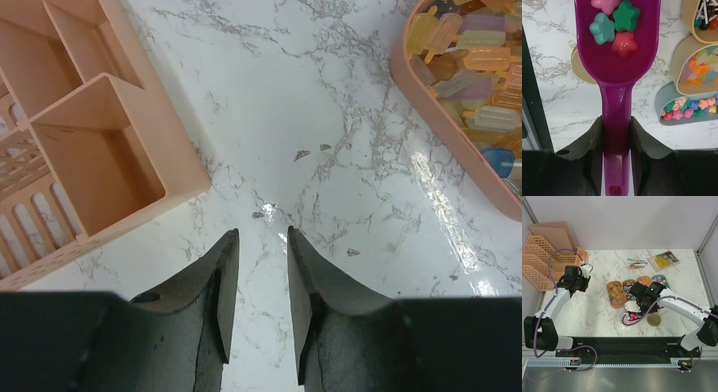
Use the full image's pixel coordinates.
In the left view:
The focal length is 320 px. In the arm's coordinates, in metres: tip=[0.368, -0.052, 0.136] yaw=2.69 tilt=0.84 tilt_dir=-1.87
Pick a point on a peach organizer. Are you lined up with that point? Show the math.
Peach organizer: at (98, 162)
Where the gripper would land if it went straight down: (288, 211)
Gap right in the picture ≈ -0.142 m
Gap up in the picture ≈ 0.040 m
Picture right, in the arm's axes = (cos(yaw), sin(yaw)) = (cos(2.69), sin(2.69)) = (-0.900, 0.436)
Picture up, in the arm's axes = (-sin(yaw), cos(yaw)) = (-0.436, -0.900)
Move = gap right × picture right + gap up × picture up = -0.142 × (-0.900, 0.436) + 0.040 × (-0.436, -0.900) = (0.110, -0.098) m
New position = tip + move = (0.368, -0.052) + (0.110, -0.098) = (0.478, -0.150) m
Distance to move = √(0.110² + (-0.098)²) = 0.147 m
Lined up (within 0.02 m)? 0.147 ≥ 0.02, so no
